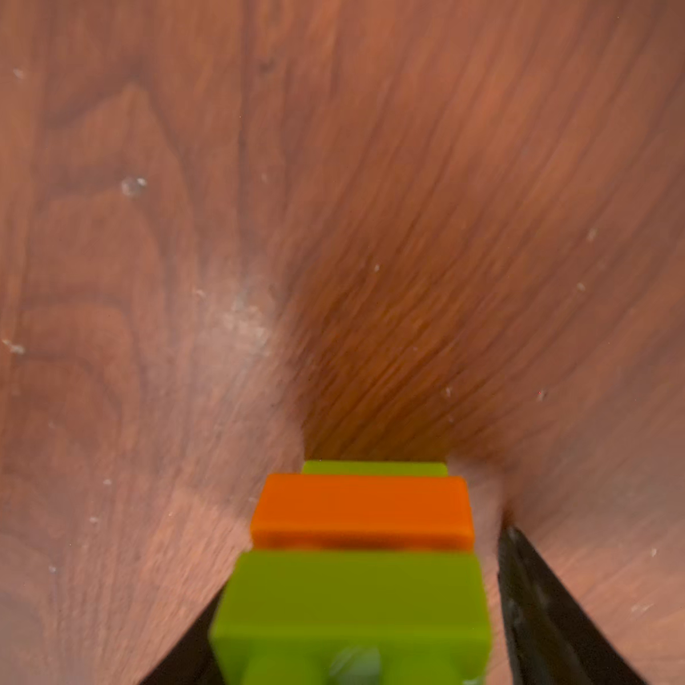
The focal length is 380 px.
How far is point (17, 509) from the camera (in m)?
0.10
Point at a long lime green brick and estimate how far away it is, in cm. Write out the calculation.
Pixel: (316, 615)
Opposite edges: (214, 617), (488, 617)
Apparent size = 488 - 214 = 274 px
True size ~ 3.6 cm
Distance from the camera = focal length * true size / apparent size = 380 * 3.6 / 274 = 5.0 cm
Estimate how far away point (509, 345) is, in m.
0.07
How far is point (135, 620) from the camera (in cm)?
11.4
